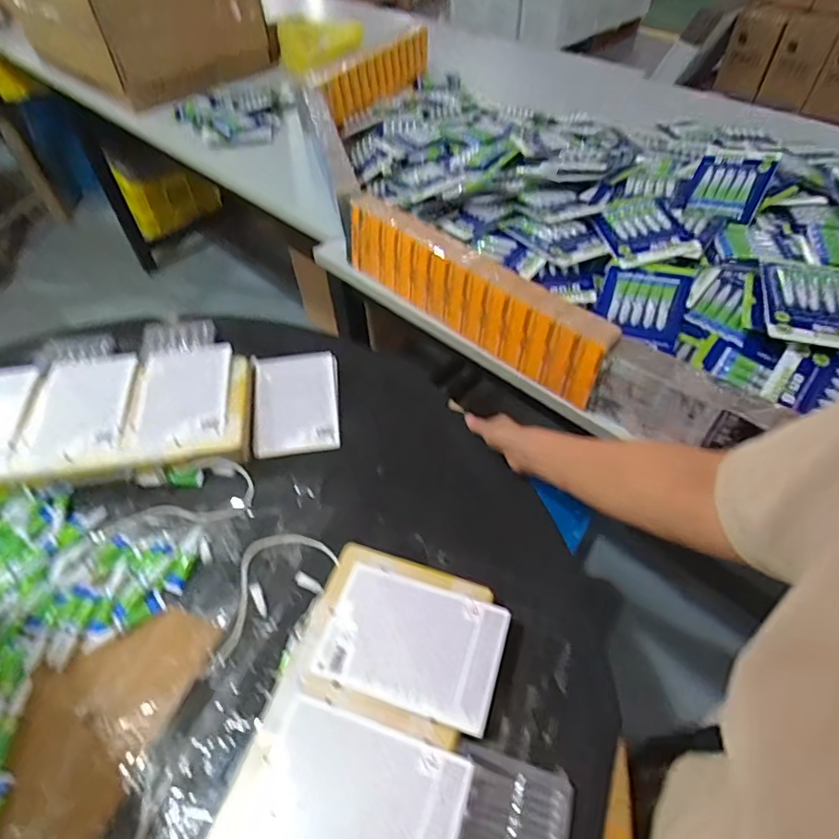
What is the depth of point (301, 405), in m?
0.760
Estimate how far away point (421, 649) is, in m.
0.519
